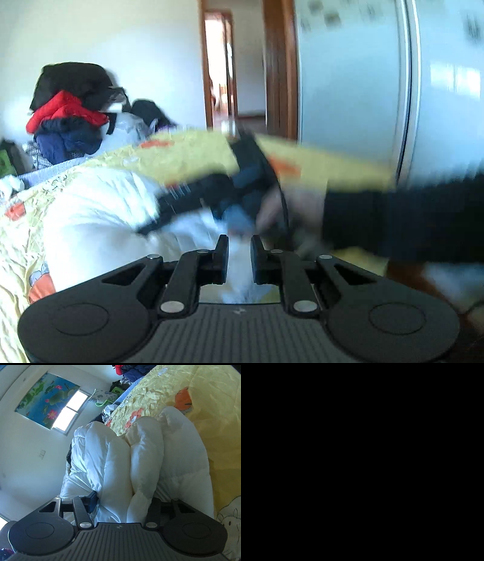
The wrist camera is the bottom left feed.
Query: So how far away from us is the surface at (37, 498) in this picture?
(A) 3.64 m (B) 0.54 m (C) 1.02 m (D) 1.92 m
Result: D
Query: Taking depth into account, what's the distance between the surface at (121, 386) and the surface at (79, 406)?
(A) 0.50 m (B) 1.07 m (C) 0.11 m (D) 0.23 m
Result: B
Query: Please report the distance between the lens and the surface at (197, 510).
(A) 0.06 m (B) 0.03 m
Result: A
Query: Give the depth of the surface at (25, 458) relative to the camera.
(A) 1.77 m (B) 3.63 m
Result: A
Query: Based on this photo, what's the distance between the surface at (37, 498) and the surface at (25, 458)?
(A) 0.90 m (B) 0.63 m
Result: A
Query: Please tell me the depth of the surface at (79, 406) as seen from the camera.
(A) 2.22 m (B) 4.65 m
Result: A
Query: what depth is the surface at (121, 386) at
(A) 1.26 m (B) 2.05 m
Result: B
Query: What is the depth value of the surface at (47, 442)?
(A) 1.07 m (B) 1.97 m
Result: B
